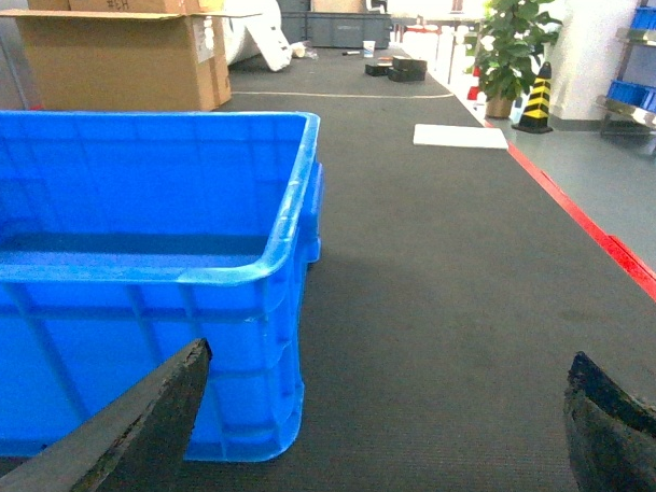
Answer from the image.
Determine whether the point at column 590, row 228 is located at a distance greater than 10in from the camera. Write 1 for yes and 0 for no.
1

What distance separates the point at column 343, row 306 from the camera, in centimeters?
The camera is 46.8cm from the point at column 343, row 306.

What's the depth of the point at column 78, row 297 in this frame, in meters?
It's 0.232m away.

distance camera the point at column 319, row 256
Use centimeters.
Maybe 54.5cm.

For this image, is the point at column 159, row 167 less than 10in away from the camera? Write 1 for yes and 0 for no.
0

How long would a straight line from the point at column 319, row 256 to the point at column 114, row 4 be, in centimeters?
It's about 96.4cm.

